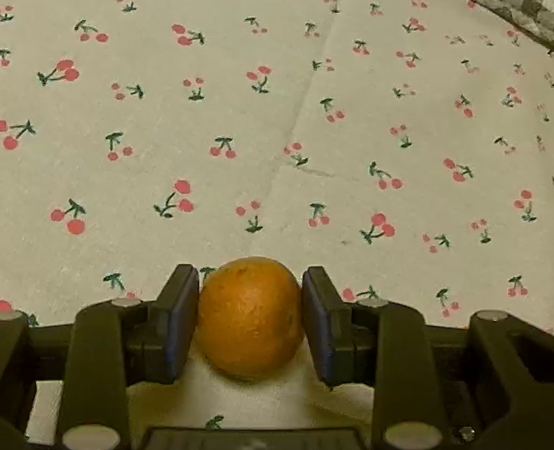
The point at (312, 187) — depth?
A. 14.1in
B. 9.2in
B
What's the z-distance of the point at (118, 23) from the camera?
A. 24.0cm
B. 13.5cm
A
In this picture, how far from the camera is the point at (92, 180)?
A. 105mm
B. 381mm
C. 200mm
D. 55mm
C
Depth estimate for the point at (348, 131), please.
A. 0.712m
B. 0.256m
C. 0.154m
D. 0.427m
B
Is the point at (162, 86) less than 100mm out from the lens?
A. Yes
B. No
B
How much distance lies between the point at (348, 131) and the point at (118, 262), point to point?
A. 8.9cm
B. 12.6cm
B
